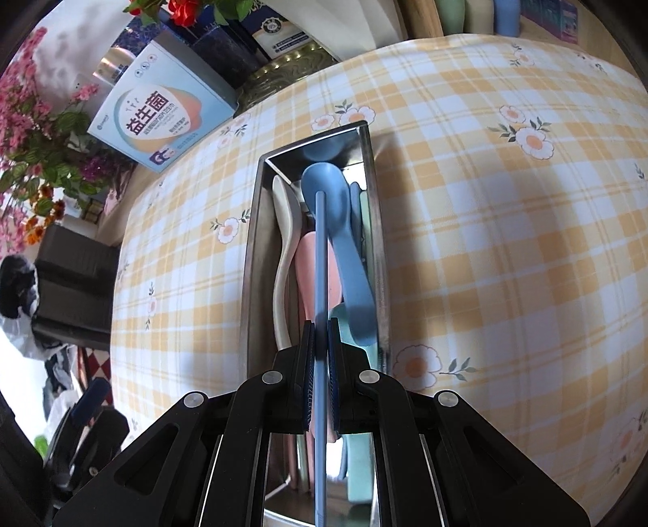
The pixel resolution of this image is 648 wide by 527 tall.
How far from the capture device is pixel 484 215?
0.144m

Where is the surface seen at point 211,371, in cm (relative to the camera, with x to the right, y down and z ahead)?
(-10.5, 9.9, 21.2)

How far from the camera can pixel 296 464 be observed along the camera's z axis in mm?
148

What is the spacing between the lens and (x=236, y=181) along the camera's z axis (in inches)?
10.70

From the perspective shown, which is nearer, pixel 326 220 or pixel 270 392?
pixel 270 392

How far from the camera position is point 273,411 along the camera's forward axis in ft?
0.221

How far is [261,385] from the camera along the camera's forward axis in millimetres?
74

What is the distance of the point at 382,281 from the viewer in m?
0.125

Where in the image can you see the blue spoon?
[328,191]

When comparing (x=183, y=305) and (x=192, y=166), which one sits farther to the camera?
(x=192, y=166)

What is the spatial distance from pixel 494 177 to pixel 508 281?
0.079m

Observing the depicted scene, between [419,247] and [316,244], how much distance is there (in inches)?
2.80

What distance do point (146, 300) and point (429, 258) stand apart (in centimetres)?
36.5

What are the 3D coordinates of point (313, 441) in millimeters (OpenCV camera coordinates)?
(-5, 124, 150)

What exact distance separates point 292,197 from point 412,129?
0.125 meters

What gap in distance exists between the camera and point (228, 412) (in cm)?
6.8

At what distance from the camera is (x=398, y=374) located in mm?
144

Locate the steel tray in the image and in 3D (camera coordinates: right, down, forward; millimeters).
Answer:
[251, 259], at (-47, -7, 169)

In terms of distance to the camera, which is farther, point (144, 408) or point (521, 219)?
point (144, 408)

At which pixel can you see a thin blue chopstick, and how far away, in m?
[321,259], 0.141 m
